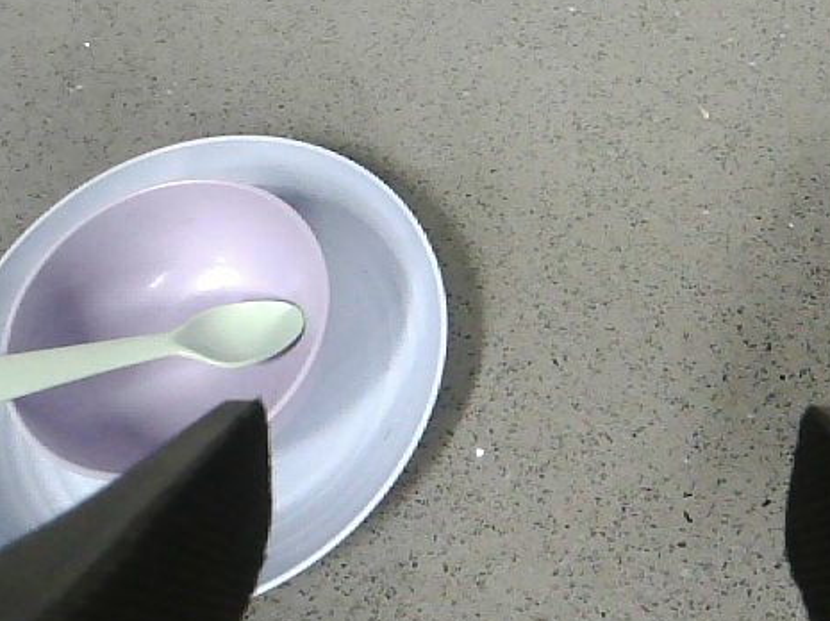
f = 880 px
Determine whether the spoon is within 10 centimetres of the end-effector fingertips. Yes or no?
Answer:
No
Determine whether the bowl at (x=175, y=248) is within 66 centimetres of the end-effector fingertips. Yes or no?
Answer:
Yes
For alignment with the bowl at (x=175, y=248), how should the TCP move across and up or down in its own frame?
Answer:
17.3 centimetres left, 8.4 centimetres down
